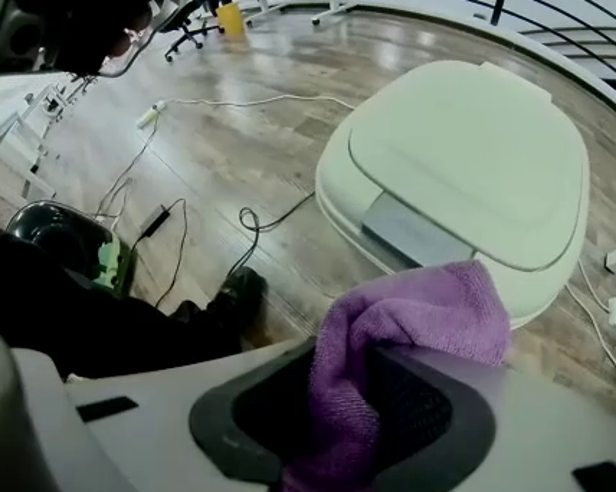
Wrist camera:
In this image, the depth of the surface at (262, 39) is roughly 131 centimeters.
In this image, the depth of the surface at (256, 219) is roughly 64 centimeters.
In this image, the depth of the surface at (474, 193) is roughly 11 centimeters.
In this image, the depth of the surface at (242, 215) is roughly 66 centimeters.
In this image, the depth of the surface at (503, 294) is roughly 9 centimeters.
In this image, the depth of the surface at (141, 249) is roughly 72 centimeters.
